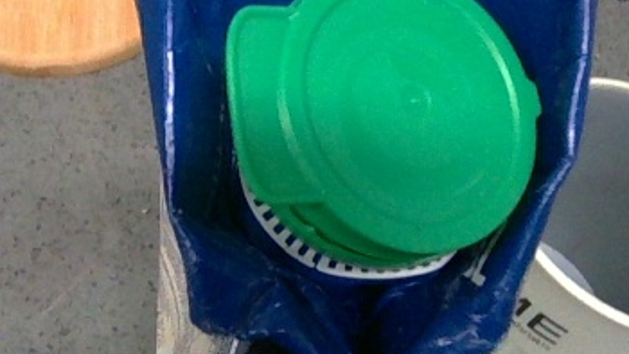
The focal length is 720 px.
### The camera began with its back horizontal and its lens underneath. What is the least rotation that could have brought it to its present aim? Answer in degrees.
35 degrees

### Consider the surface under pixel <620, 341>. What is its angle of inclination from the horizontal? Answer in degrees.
84 degrees

